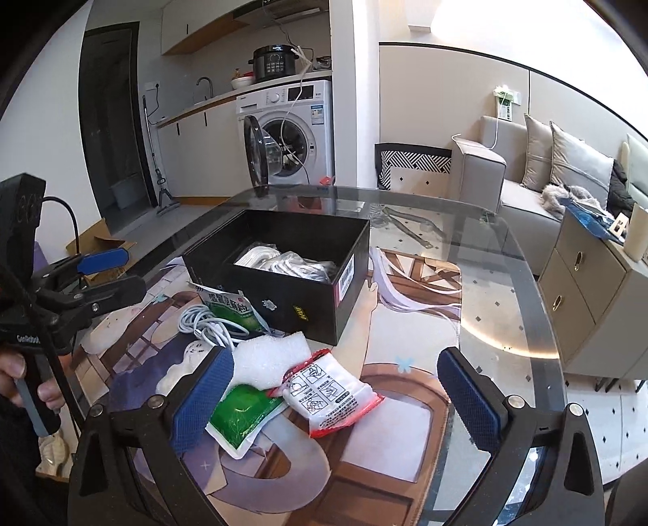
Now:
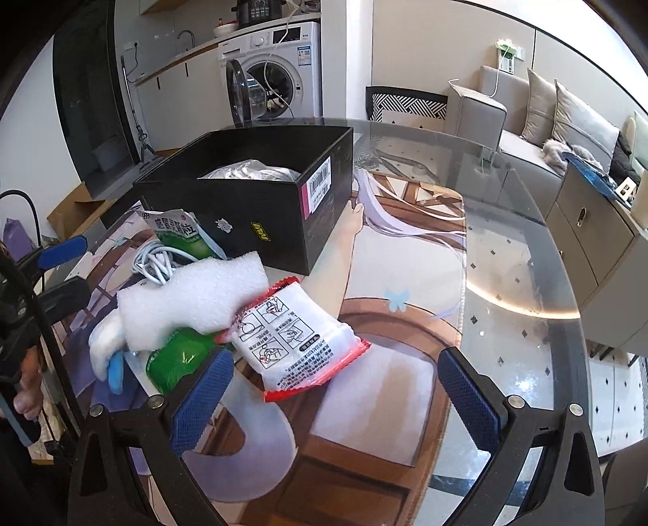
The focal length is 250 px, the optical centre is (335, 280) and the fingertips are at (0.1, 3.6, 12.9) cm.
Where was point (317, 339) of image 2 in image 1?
[347, 394]
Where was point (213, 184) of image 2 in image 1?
[263, 275]
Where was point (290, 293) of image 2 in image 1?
[326, 361]
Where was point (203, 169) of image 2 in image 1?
[238, 241]
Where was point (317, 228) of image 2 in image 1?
[343, 309]
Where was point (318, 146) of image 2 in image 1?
[342, 239]
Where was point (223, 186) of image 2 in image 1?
[271, 277]
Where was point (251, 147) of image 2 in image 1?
[282, 228]
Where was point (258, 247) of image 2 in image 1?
[299, 325]
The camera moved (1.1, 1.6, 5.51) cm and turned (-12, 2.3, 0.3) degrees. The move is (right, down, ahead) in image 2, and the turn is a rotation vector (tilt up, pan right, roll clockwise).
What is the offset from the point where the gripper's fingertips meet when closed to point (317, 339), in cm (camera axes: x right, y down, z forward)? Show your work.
Same point in image 1: (347, 394)
Lens distortion: too large to triangulate
Depth ≈ 11.8 cm
Right of the camera = (x − centre x) × depth / focal length = (317 − 335) × 11.8 / 250 = -0.8 cm
Down from the camera = (y − centre y) × depth / focal length = (339 − 280) × 11.8 / 250 = 2.8 cm
From the fingertips = (right, down, depth) − fingertips = (-0.8, 2.8, 11.8) − (0.1, 3.6, 12.9) = (-0.9, -0.8, -1.1) cm
Would closing now pinch that exact spot? maybe
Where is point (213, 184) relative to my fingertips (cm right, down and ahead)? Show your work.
Same point in image 1: (263, 275)
Lens distortion: too large to triangulate
Depth ≈ 13.6 cm
Right of the camera ≈ -7.8 cm
Down from the camera ≈ -6.1 cm
From the fingertips = (right, down, depth) − fingertips = (-7.8, -6.1, 13.6) − (0.1, 3.6, 12.9) = (-7.9, -9.7, 0.7) cm
Would closing now pinch that exact spot? no
